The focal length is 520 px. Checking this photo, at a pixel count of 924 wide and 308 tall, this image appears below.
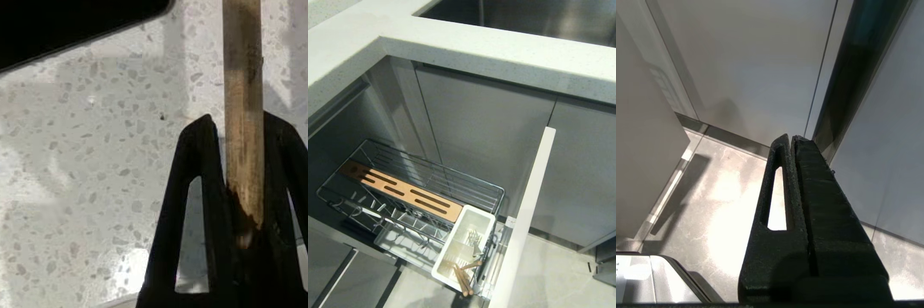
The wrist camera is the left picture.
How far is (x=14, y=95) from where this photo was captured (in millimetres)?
213

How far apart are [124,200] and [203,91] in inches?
2.06

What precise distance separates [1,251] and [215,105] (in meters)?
0.103

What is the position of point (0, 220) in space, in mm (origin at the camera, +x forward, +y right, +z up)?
(212, -61, -27)

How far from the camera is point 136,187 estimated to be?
0.203 metres

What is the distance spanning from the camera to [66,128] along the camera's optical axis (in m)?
0.208

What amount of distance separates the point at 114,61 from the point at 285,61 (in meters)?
0.067

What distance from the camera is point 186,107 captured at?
0.200m

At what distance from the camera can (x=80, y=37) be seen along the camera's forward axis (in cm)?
20.1

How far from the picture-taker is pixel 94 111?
207 mm

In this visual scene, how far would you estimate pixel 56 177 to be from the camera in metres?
0.208

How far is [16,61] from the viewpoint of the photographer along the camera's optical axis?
8.09 inches

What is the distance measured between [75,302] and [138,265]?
29mm

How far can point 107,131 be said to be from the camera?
205mm

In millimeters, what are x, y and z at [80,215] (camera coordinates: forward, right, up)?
(206, -28, -24)

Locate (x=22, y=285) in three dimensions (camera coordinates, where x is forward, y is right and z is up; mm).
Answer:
(209, -52, -53)
